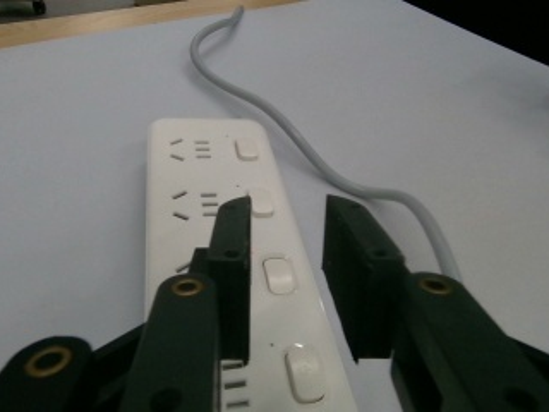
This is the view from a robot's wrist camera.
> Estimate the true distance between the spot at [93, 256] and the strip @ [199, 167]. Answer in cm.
7.0 cm.
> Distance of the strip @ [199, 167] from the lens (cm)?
19.6 cm.
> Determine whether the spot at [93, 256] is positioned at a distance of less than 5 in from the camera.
No.
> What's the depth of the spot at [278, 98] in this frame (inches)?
12.3 in.
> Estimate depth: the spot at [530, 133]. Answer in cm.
35.1 cm.
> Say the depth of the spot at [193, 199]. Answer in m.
0.179 m.
